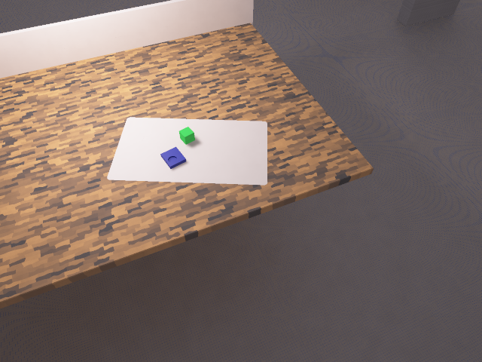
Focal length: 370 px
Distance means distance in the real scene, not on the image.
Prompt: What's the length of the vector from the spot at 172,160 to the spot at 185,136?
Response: 8.5 cm.

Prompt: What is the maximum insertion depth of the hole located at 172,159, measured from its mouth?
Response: 0.5 cm.

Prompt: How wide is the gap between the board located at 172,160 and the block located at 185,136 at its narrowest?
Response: 3.3 cm.

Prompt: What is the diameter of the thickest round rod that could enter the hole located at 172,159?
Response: 2.7 cm.

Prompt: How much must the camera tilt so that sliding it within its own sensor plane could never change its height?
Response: 38 degrees.

